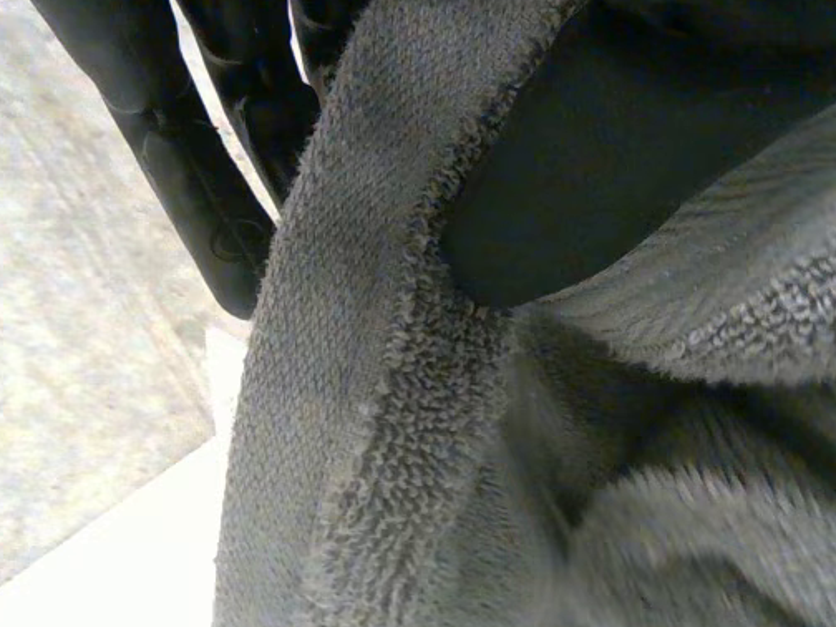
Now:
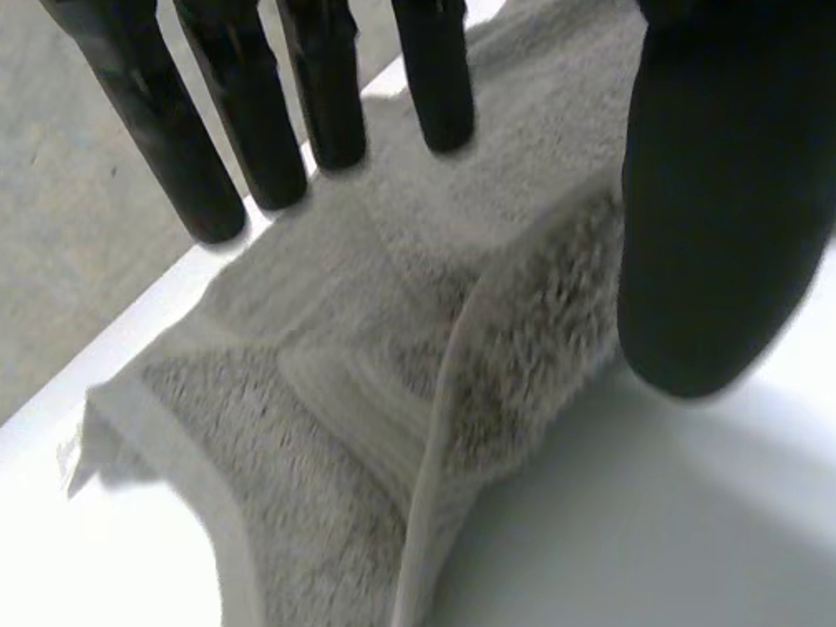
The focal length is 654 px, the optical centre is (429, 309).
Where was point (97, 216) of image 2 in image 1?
out of view
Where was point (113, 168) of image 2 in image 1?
out of view
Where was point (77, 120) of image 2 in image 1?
out of view
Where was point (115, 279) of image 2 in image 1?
out of view
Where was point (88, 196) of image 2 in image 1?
out of view
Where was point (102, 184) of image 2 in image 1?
out of view
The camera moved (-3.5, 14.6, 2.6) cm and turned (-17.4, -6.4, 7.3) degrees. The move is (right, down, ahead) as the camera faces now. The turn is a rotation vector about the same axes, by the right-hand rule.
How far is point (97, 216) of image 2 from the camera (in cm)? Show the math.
Match in image 1: out of view, so can't triangulate
Depth by eye ≈ 61.2 cm
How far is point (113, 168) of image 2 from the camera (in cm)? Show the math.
Match in image 1: out of view, so can't triangulate
Depth by eye ≈ 61.1 cm
